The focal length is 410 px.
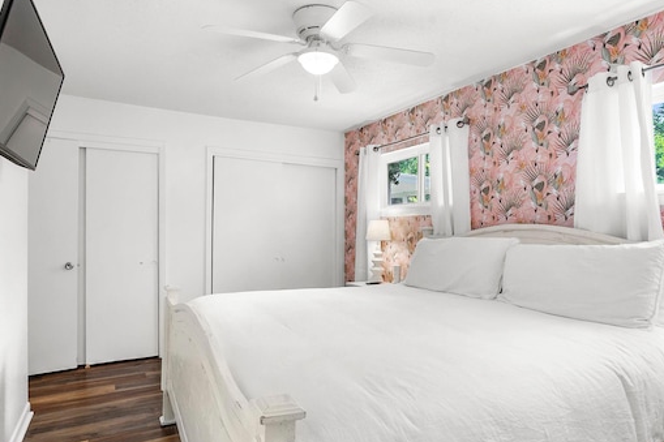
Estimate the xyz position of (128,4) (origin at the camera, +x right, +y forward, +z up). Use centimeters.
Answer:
(-104, 216, 110)

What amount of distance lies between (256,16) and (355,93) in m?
1.39

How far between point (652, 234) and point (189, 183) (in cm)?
366

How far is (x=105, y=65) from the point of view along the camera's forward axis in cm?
295

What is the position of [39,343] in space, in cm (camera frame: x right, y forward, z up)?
(-245, 343, -103)

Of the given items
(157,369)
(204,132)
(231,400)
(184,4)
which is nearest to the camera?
(231,400)

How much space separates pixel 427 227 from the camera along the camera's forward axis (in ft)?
11.7

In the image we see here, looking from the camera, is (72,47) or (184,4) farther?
(72,47)

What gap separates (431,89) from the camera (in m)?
3.47

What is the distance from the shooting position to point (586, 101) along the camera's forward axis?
7.98ft

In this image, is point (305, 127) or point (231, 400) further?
point (305, 127)

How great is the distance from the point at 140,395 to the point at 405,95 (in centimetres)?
318

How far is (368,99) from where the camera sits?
3674mm

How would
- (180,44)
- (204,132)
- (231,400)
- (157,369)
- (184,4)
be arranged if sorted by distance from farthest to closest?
1. (204,132)
2. (157,369)
3. (180,44)
4. (184,4)
5. (231,400)

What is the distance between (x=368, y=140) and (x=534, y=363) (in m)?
3.44

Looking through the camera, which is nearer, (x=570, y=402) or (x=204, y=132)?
(x=570, y=402)

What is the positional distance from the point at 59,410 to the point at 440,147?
3366 mm

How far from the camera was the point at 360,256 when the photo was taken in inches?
171

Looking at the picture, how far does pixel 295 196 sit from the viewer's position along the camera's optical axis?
4.65 metres

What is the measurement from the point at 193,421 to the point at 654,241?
2.27 meters

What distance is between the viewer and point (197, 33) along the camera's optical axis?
8.07ft

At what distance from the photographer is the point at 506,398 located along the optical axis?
1.18 meters

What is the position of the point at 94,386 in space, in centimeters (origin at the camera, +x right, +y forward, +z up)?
(-183, 312, -128)
